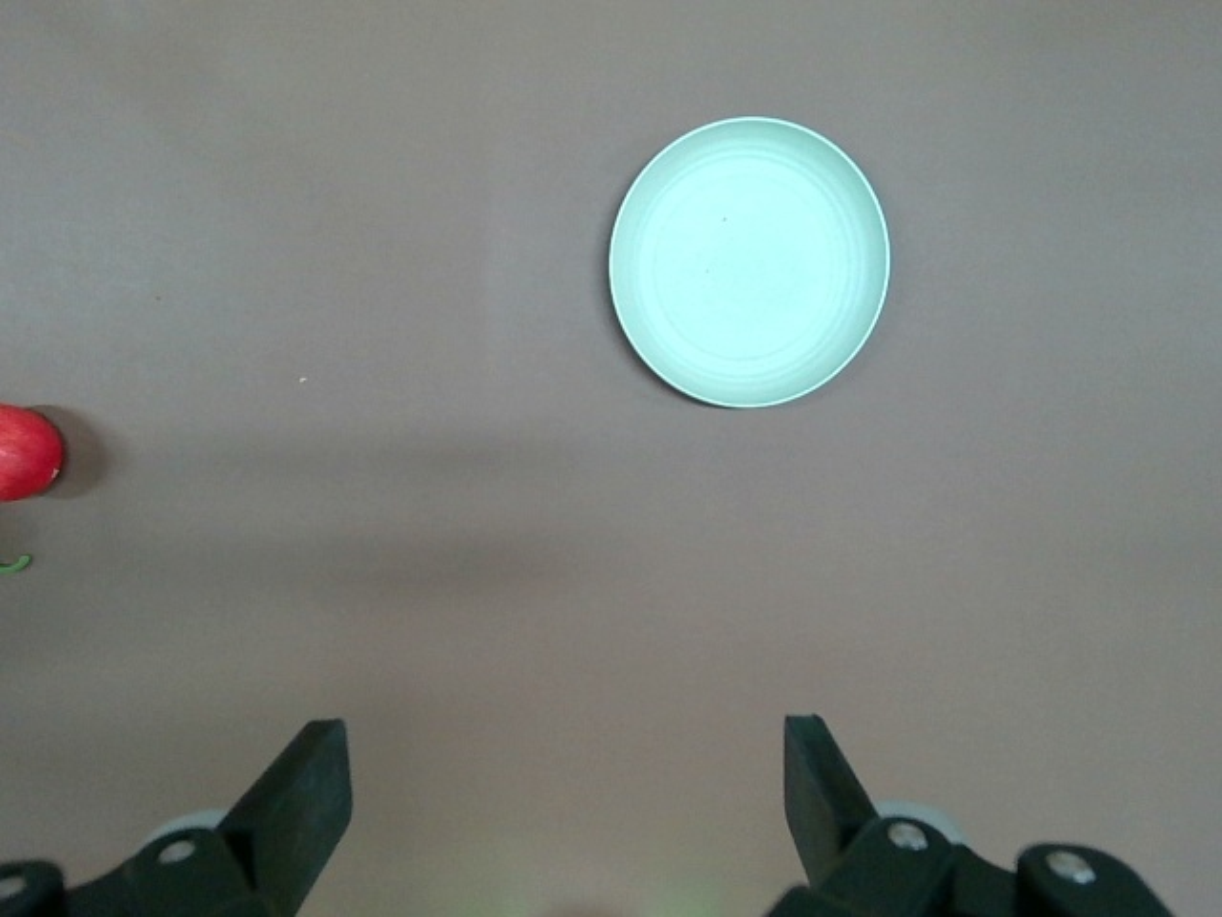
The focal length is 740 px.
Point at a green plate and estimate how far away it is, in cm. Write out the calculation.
Pixel: (749, 262)
Opposite edges: (648, 364), (852, 160)
Size in pixels = sqrt((852 - 648)^2 + (364 - 160)^2) = 288 px
Physical size: about 23.1 cm
Distance = focal length * physical size / size in pixels = 740 * 23.1 / 288 = 59.4 cm
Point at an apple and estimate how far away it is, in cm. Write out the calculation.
Pixel: (25, 451)
Opposite edges: (33, 409), (33, 495)
Size in pixels = 495 - 409 = 86 px
Physical size: about 6.8 cm
Distance = focal length * physical size / size in pixels = 740 * 6.8 / 86 = 58.5 cm
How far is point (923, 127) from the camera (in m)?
0.595
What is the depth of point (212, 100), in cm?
57.5
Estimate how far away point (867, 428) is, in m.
0.634
